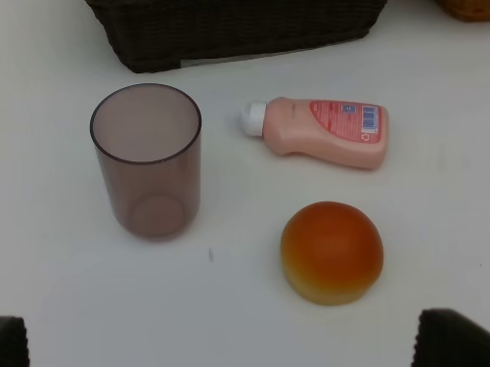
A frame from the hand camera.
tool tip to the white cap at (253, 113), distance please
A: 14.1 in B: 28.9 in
A

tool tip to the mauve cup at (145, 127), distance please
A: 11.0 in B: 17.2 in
A

